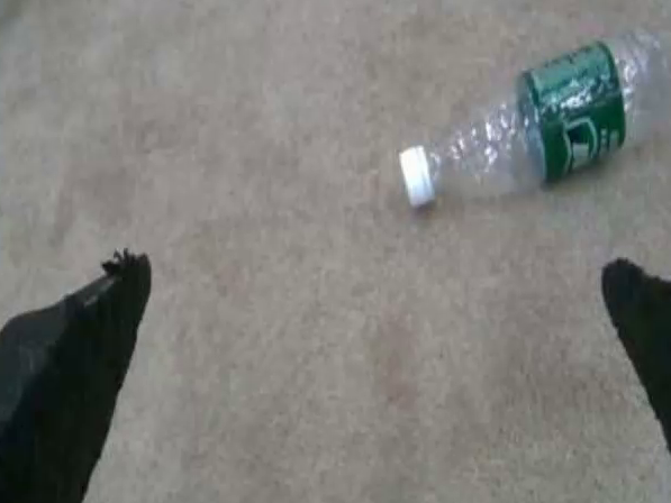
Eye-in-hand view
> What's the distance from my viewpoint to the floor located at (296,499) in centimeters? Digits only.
32
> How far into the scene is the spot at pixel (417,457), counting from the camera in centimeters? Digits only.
31
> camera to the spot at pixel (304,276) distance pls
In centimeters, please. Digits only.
40
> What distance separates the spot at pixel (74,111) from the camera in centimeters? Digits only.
60
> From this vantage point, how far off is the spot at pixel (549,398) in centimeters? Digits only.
31
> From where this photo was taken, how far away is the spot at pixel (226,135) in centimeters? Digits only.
51
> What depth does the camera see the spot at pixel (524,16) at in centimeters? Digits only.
49
